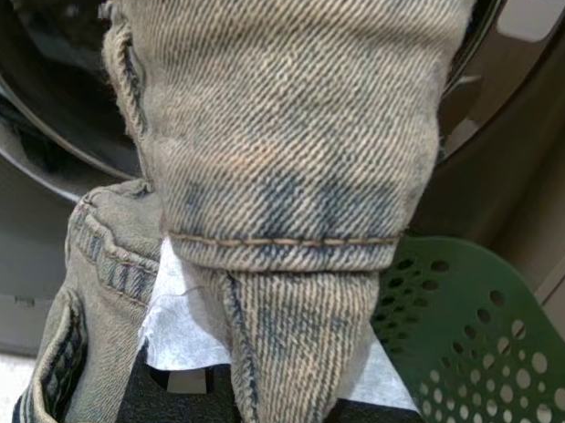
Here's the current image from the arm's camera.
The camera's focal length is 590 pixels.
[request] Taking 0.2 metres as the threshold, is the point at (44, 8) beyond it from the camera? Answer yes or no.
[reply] Yes
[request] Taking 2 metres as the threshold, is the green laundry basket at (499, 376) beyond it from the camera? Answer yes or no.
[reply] No
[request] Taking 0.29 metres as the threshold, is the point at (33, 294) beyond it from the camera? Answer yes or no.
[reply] Yes
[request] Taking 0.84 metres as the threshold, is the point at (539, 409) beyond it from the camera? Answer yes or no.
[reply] No
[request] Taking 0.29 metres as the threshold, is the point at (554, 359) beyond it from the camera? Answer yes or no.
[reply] Yes
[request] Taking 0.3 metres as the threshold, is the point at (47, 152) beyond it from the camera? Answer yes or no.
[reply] Yes
